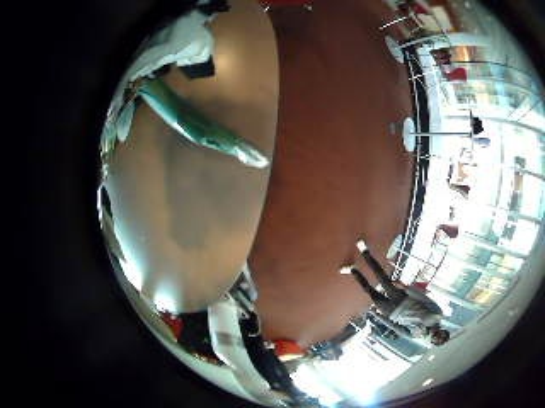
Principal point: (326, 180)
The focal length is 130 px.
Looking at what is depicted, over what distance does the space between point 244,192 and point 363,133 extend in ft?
4.370

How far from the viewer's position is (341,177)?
1215 millimetres

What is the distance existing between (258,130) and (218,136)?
0.055 m

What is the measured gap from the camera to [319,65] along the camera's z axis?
0.881 metres

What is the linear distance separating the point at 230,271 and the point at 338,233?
4.153ft

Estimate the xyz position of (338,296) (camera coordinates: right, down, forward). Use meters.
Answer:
(0.173, 1.887, 1.585)

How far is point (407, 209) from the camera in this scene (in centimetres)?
231.6

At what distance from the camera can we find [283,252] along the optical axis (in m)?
1.006

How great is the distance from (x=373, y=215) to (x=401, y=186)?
78.1 cm

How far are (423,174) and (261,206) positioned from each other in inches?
104.62

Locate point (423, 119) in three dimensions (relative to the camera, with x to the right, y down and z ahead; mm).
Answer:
(1759, -1099, 1854)

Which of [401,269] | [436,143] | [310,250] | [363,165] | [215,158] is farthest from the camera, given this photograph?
[401,269]

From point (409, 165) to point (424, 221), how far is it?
1188mm

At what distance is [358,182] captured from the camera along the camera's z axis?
53.33 inches

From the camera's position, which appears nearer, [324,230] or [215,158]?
[215,158]

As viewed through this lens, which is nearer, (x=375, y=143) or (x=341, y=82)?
(x=341, y=82)

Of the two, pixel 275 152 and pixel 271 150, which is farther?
pixel 275 152

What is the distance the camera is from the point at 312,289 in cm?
126.3

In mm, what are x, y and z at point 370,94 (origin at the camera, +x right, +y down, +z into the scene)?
(497, -986, 1259)

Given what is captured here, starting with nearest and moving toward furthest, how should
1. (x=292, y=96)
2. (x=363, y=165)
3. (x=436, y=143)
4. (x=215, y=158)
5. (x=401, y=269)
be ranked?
(x=215, y=158) → (x=292, y=96) → (x=363, y=165) → (x=436, y=143) → (x=401, y=269)

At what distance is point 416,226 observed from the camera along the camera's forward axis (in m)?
2.244

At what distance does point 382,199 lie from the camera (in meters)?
1.676

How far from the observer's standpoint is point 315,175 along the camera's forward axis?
1.062 metres
